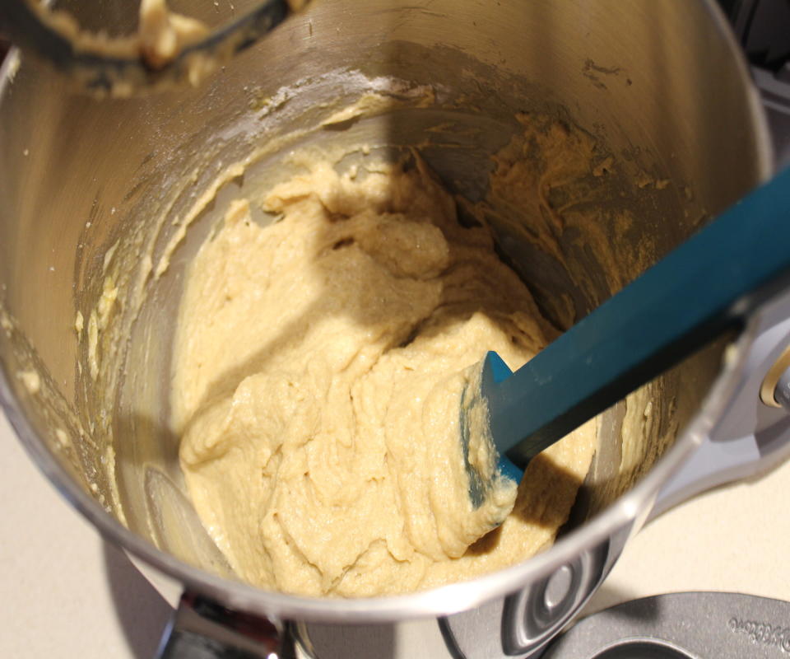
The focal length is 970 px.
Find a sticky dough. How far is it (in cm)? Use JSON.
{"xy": [354, 389], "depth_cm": 33.8}
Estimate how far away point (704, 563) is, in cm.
33.1
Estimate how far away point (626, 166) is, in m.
0.299
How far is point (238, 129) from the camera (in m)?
0.334
